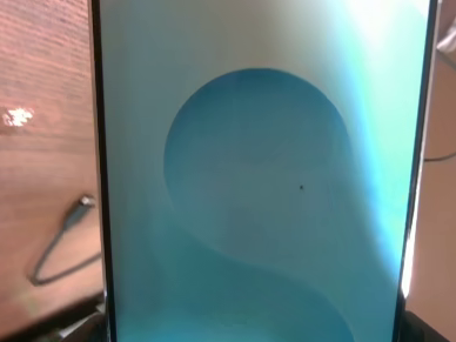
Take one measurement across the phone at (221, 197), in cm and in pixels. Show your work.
Actual size ~ 7.2 cm
Endpoints: (100, 197), (415, 197)
Size in pixels = 415 - 100 = 315 px
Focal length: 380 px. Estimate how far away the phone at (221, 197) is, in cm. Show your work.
Distance from the camera = focal length * actual size / size in pixels = 380 * 7.2 / 315 = 8.7 cm
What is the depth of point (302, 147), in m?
0.084
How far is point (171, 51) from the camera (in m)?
0.080
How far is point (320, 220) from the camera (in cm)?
8.7
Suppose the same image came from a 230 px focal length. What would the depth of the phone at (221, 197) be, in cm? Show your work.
Distance from the camera = focal length * actual size / size in pixels = 230 * 7.2 / 315 = 5.3 cm
